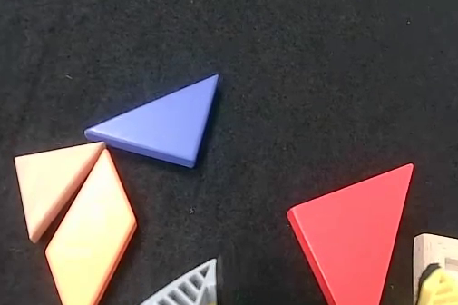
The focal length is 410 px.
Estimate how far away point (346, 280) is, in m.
0.170
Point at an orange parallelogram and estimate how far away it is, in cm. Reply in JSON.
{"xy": [91, 241], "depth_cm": 16.1}
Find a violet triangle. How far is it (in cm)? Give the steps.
Location: (159, 122)
Edges: (150, 101), (176, 164)
Apparent span = √((176 − 150)² + (164 − 101)²) = 68 px
True span ≈ 3.3 cm
Depth = focal length × true span ÷ apparent span = 410 × 3.3 ÷ 68 = 19.9 cm
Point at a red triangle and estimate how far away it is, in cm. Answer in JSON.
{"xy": [354, 247], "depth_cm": 17.6}
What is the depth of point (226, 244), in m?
0.178
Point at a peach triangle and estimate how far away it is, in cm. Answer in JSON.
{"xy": [50, 182], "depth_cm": 16.6}
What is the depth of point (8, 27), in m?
0.197
